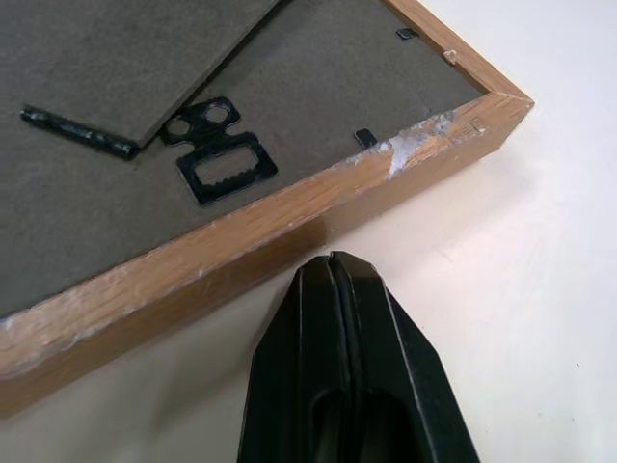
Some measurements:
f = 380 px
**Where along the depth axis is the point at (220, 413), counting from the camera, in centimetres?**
8.7 centimetres

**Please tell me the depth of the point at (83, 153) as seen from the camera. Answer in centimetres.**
9.4 centimetres

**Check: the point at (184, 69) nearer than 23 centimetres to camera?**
yep

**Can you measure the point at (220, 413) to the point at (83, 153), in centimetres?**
7.1 centimetres

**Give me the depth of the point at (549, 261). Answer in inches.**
4.5 inches

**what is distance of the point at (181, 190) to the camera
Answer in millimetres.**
91 millimetres

